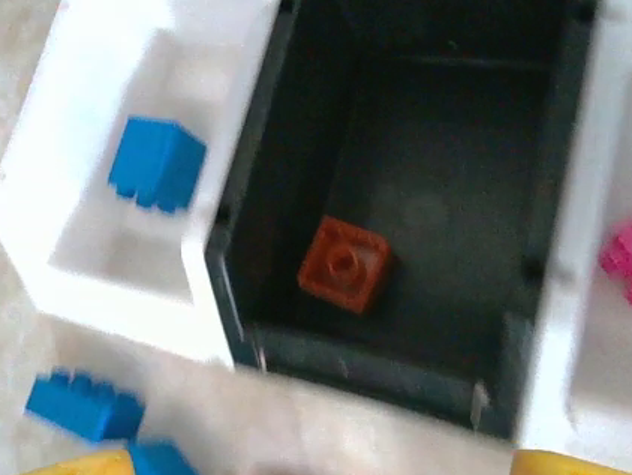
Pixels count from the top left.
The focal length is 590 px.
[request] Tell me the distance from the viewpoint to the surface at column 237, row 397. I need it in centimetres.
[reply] 28.7
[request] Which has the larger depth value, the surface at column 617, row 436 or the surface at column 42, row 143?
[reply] surface at column 42, row 143
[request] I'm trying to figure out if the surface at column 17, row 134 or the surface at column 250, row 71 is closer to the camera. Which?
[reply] surface at column 250, row 71
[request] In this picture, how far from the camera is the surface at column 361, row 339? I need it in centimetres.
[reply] 26.8
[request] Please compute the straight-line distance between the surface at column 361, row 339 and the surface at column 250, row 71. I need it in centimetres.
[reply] 12.6
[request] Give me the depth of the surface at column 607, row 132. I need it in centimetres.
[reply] 18.2
